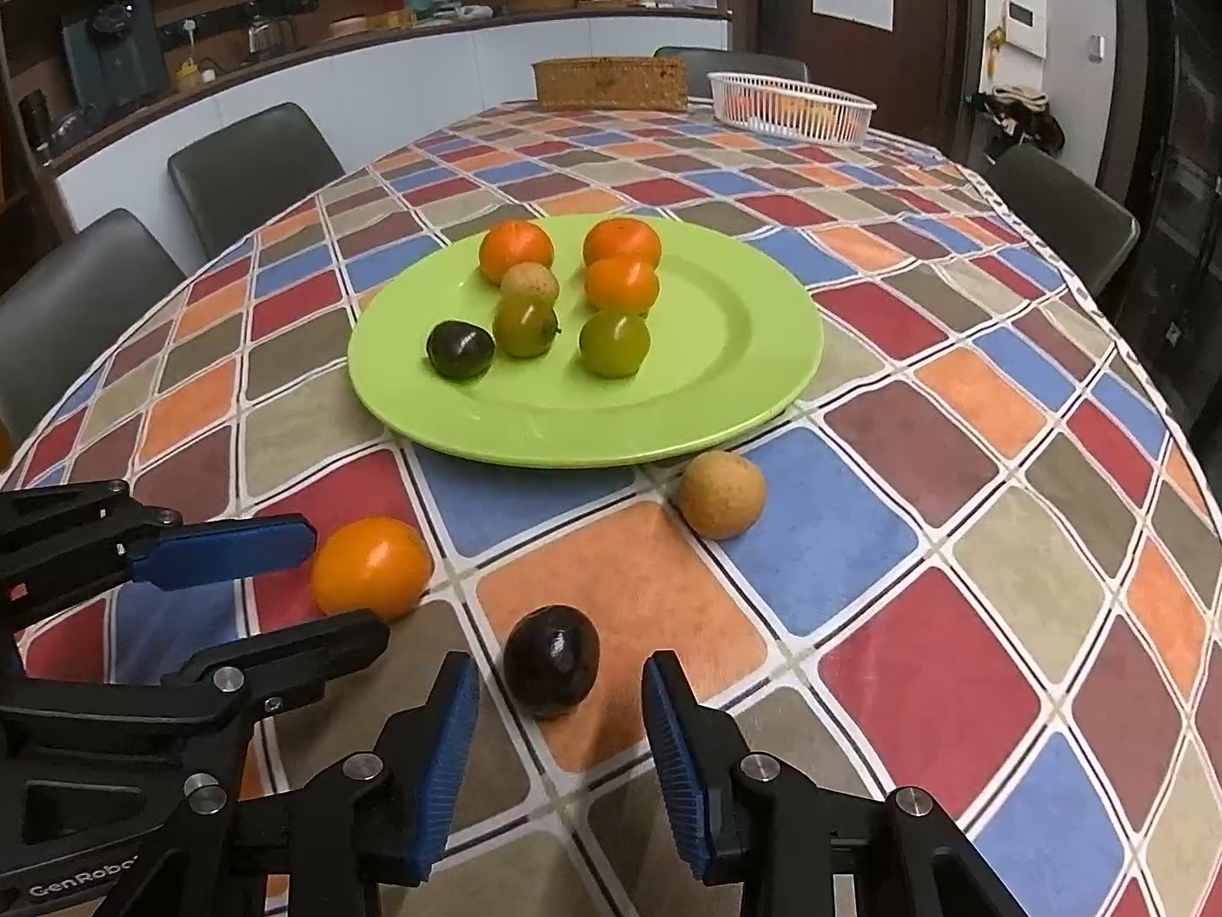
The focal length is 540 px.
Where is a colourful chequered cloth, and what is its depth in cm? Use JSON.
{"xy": [984, 591], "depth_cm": 14.0}
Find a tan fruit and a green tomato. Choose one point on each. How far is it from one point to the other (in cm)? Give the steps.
Tan fruit: pixel (723, 489), depth ≈ 15.0 cm
Green tomato: pixel (617, 340), depth ≈ 19.4 cm
Difference across the image ≈ 6.4 cm
Depth difference = 19.4 - 15.0 = 4.4 cm
Total distance = √(difference across the image² + depth difference²) = √(6.4² + 4.4²) = 7.8 cm
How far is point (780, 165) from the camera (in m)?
0.433
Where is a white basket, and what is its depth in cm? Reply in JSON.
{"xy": [767, 104], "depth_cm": 53.1}
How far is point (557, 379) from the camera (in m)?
0.212
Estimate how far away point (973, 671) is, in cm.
12.4
